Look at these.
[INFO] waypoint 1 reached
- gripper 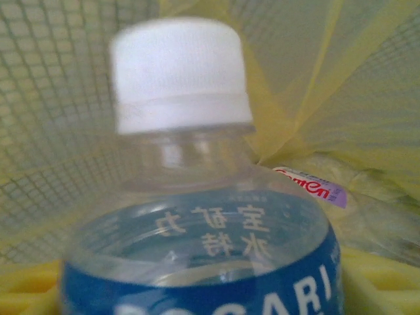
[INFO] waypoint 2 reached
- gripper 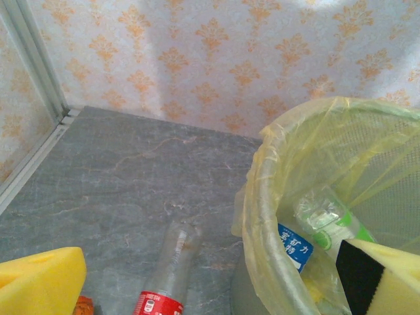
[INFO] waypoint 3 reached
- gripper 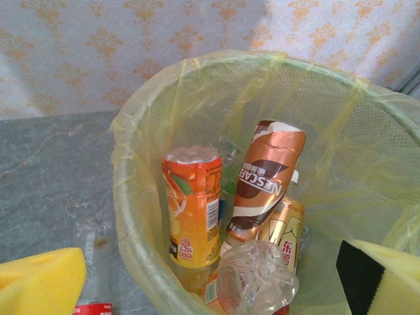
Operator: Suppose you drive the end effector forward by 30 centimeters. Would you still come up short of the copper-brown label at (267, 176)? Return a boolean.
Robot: False
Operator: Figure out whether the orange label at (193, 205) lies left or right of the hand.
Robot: left
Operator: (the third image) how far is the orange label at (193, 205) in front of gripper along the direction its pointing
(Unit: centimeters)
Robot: 14.5
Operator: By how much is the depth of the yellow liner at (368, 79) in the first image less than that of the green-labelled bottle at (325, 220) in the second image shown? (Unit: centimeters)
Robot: 22.5
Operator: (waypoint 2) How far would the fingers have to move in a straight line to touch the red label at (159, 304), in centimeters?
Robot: 28.0
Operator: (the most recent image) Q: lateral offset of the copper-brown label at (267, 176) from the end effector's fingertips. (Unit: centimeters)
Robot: right: 6.0
